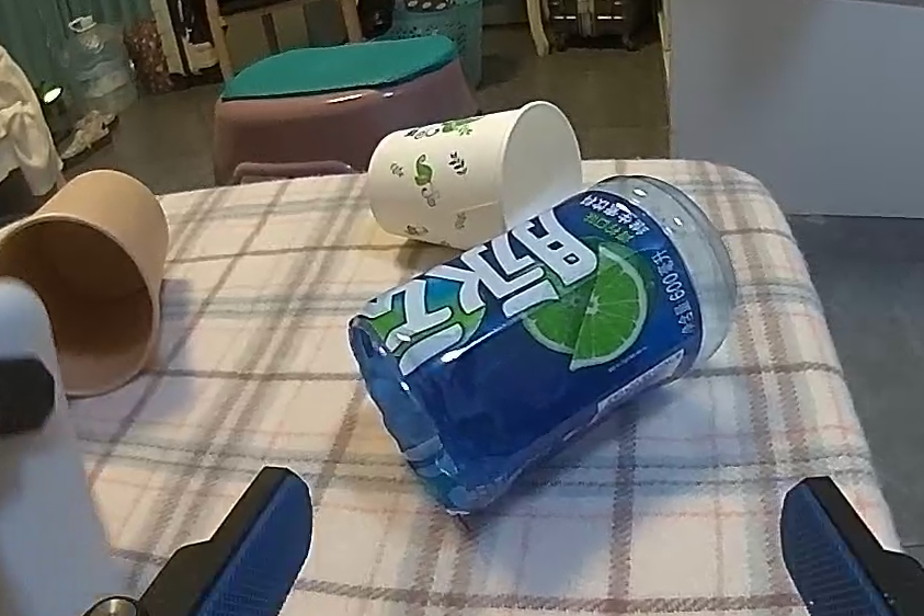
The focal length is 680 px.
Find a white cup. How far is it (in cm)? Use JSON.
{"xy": [454, 184], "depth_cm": 27.3}
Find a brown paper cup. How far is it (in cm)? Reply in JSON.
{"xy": [89, 248], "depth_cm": 29.7}
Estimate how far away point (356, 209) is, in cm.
36.3
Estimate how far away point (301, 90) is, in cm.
72.6
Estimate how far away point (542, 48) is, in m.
2.245
